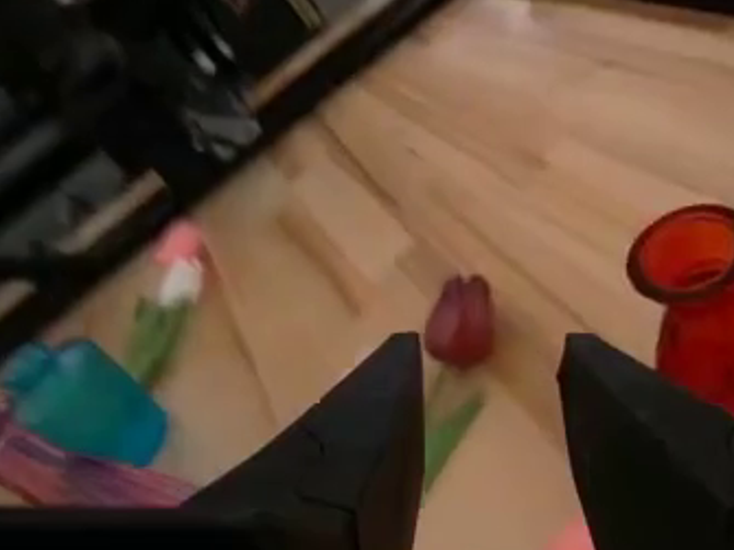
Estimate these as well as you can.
Would the spot at (193, 255) be more than 0.26 meters from the camera in this shot?

Yes

I'm wondering how far the spot at (274, 526) is from the spot at (391, 516).

0.039 meters

What depth would a depth sensor at the camera report for the spot at (671, 454)?

0.066 meters

